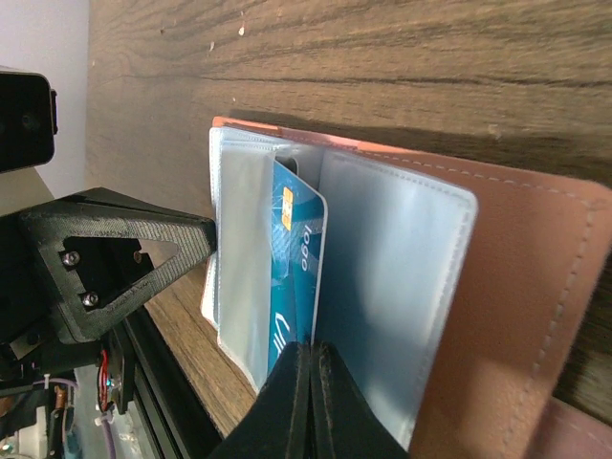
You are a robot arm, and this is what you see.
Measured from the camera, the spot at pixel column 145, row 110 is 29.8 centimetres away.
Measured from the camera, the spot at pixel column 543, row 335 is 7.4 centimetres away.
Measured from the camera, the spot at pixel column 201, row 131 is 20.9 centimetres away.
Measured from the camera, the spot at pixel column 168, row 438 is 26.2 centimetres away.
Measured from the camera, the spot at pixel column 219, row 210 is 16.2 centimetres away.
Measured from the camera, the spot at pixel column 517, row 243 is 7.7 centimetres away.
